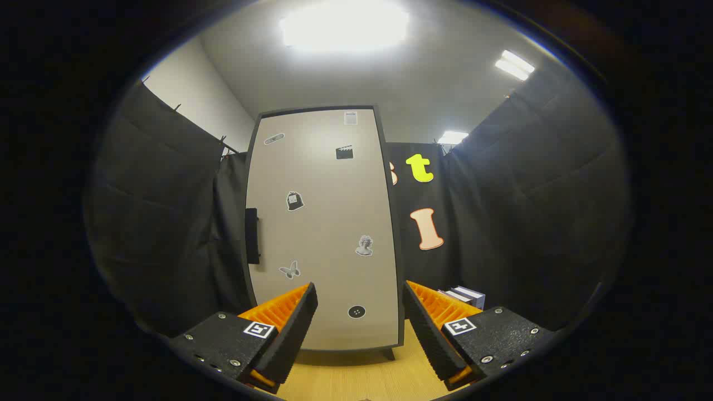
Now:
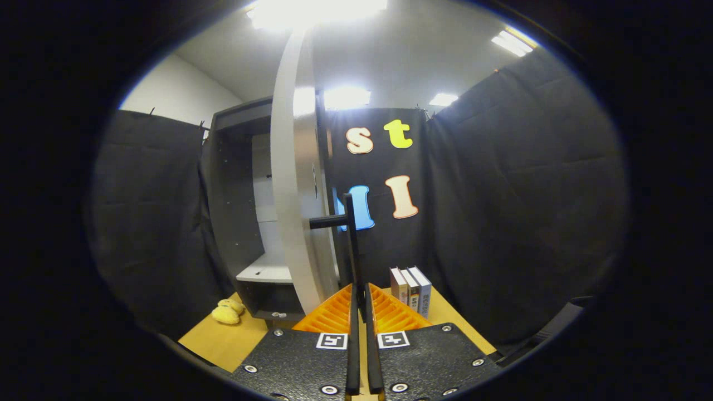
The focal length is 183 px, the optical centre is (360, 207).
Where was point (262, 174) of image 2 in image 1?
hidden
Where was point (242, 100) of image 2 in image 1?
hidden
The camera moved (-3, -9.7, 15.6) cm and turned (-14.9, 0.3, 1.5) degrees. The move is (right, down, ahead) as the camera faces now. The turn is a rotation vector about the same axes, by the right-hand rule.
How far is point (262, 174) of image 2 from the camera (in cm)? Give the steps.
Match in image 1: hidden, so can't triangulate
Depth by eye ~ 69.7 cm
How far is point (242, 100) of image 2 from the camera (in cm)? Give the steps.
Match in image 1: hidden, so can't triangulate
Depth by eye ~ 183.3 cm
